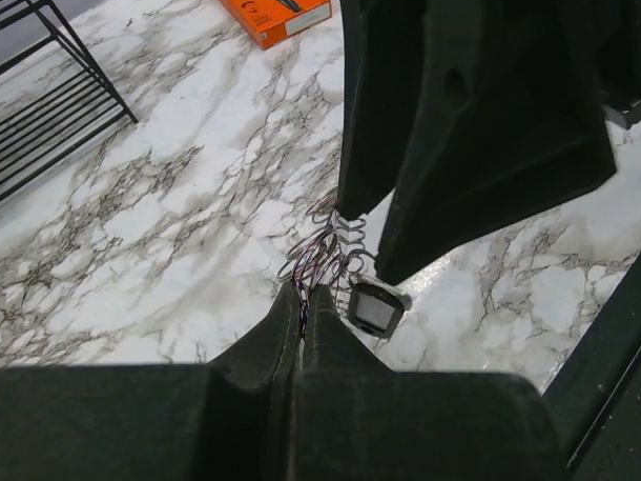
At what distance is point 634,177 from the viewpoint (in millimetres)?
355

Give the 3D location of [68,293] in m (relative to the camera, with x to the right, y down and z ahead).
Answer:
(-0.225, 0.047, 0.367)

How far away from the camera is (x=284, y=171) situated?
0.402 metres

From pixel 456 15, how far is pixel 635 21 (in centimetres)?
4.5

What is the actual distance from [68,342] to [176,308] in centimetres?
9.4

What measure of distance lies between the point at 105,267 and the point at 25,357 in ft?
0.309

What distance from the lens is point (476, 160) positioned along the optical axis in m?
0.117

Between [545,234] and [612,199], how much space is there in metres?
0.069

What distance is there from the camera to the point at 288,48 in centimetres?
48.4

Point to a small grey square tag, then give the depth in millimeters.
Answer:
(374, 309), 161 millimeters

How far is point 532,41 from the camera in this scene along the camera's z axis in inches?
3.32

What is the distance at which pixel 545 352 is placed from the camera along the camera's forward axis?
29.8 cm

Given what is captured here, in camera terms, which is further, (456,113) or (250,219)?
(250,219)

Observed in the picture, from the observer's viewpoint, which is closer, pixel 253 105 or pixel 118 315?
pixel 118 315

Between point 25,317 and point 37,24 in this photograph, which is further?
point 37,24

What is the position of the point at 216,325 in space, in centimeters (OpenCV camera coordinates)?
(-8.5, 7.0, 33.7)

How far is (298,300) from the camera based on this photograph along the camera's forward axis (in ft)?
0.409

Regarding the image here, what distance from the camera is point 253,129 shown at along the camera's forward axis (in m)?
0.431
